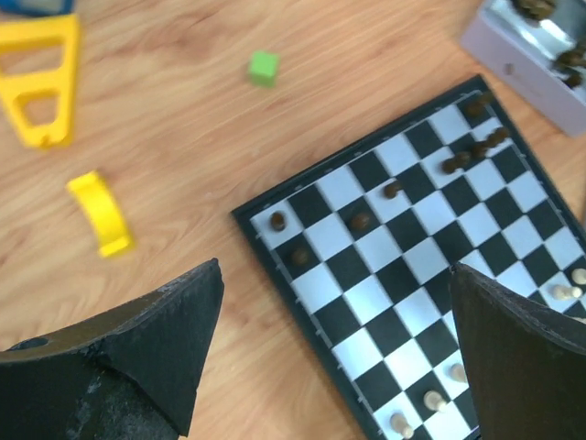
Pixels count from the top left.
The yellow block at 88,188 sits 12 inches from the gripper's fingertips.
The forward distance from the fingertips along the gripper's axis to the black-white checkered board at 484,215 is 7 inches.
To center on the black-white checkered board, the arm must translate right.
